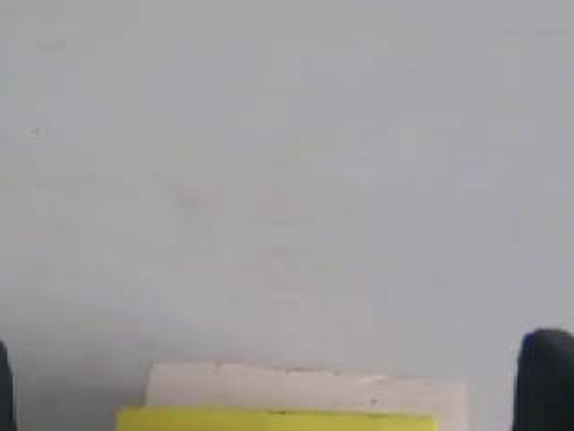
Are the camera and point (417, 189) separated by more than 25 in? no
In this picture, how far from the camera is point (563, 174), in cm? approx. 31.8 cm
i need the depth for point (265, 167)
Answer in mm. approx. 331 mm
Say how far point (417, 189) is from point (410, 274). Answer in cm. approx. 3.1 cm
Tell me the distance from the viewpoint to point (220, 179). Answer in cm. approx. 33.2 cm
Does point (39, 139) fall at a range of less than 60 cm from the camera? yes
